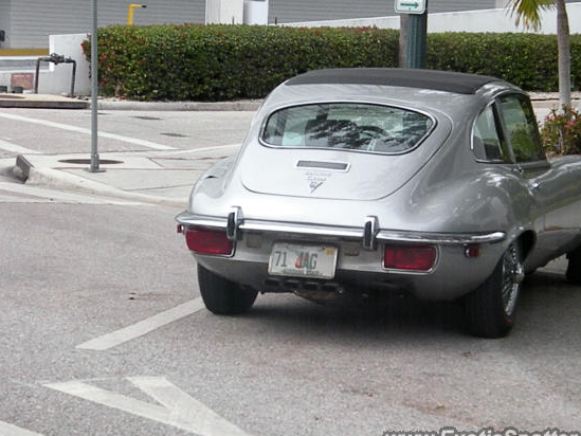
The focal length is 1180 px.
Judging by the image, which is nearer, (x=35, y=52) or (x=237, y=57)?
(x=237, y=57)

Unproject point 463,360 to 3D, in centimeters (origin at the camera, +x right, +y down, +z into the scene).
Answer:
(94, 78, 643)

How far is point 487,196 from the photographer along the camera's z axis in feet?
22.0

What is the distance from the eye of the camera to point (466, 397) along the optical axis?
575 cm

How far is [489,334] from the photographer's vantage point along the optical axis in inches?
270

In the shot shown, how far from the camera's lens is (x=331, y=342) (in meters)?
6.75

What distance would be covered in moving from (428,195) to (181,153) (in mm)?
10606

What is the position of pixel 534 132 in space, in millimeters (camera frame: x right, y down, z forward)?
(1690, -589, 8132)

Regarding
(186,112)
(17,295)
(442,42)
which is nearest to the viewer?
(17,295)

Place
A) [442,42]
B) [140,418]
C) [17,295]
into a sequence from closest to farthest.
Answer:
[140,418] → [17,295] → [442,42]

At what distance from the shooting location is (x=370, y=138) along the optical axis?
6.93m

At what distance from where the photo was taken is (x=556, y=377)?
20.2 feet

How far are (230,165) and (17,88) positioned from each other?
55.8ft

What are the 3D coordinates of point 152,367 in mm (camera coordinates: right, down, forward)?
(-710, 773, 6095)

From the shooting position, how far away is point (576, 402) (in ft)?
18.8

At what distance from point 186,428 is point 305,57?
20.6m

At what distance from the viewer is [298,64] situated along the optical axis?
989 inches

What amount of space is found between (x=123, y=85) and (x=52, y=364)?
17522 mm

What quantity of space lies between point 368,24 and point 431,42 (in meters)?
5.09

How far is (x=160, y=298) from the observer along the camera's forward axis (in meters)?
7.79

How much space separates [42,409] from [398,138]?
2.70 meters

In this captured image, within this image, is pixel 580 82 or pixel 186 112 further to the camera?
pixel 580 82

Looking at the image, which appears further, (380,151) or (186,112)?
(186,112)
